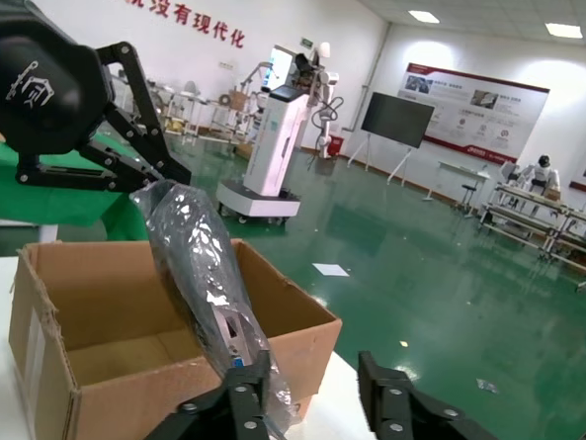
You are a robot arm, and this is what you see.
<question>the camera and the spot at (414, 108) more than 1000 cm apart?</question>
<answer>no</answer>
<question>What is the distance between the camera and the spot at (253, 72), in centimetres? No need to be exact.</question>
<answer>603 cm</answer>
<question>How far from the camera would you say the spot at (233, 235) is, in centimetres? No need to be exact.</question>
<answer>300 cm</answer>
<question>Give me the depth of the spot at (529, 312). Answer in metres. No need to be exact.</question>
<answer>3.27 m</answer>
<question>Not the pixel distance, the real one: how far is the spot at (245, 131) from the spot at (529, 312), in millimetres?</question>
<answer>4470 mm</answer>
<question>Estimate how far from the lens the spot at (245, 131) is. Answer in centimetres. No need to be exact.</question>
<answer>604 cm</answer>
